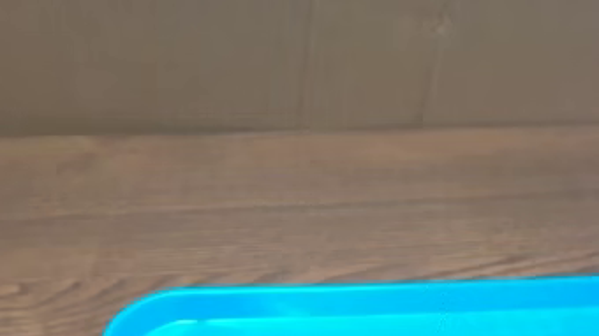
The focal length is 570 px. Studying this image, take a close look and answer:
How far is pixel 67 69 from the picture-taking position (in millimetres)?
558

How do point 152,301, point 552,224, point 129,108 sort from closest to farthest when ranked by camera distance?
point 152,301 → point 552,224 → point 129,108

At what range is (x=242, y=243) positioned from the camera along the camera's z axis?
43.2 centimetres

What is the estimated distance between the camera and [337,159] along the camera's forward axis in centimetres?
58.2

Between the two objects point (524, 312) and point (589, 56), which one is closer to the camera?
point (524, 312)

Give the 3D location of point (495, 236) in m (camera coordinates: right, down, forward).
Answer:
(0.157, 0.056, 0.471)

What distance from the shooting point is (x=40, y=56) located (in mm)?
547

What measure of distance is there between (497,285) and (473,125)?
33.3 centimetres

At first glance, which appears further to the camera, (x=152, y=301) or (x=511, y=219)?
(x=511, y=219)

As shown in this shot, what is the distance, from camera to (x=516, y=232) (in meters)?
0.477

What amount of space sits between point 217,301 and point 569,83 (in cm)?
52.5

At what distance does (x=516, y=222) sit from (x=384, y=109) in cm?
21.1

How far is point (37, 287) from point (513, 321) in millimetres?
312

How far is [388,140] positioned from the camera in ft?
2.076

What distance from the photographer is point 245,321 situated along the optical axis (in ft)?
1.146

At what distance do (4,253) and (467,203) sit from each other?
38.2cm

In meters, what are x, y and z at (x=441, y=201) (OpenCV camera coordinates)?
(0.124, 0.030, 0.517)

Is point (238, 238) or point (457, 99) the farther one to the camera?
point (457, 99)

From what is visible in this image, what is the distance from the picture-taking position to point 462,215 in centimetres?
49.7

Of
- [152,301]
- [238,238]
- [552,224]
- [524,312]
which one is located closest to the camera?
[152,301]

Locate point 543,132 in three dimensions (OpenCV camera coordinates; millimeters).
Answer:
(280, -39, 684)

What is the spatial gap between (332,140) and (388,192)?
0.396 ft

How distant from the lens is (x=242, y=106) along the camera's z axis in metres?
0.615
